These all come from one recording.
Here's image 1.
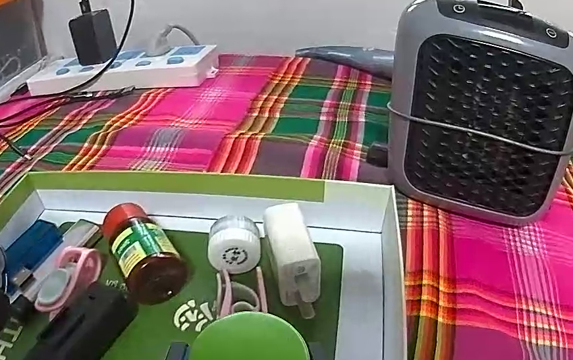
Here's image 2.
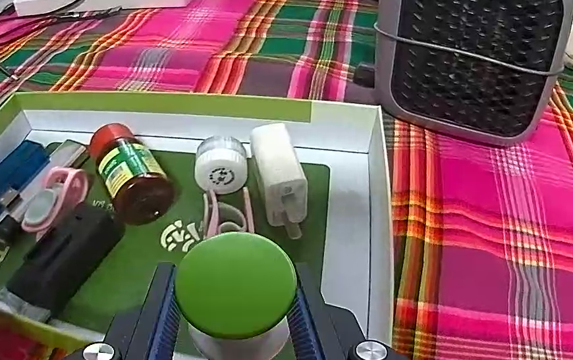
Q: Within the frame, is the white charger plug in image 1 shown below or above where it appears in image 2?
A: Below.
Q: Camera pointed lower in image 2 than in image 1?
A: Yes.
